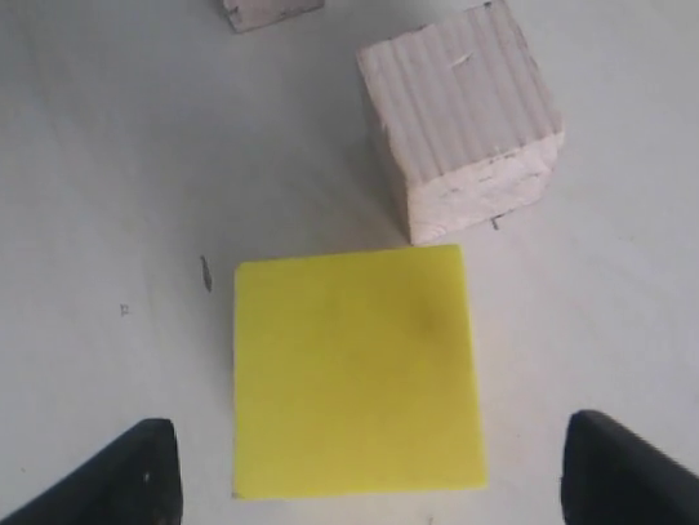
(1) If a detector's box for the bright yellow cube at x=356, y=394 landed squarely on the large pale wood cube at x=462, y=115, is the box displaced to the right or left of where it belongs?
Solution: right
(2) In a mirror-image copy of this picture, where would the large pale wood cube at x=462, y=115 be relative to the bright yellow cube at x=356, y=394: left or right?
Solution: left
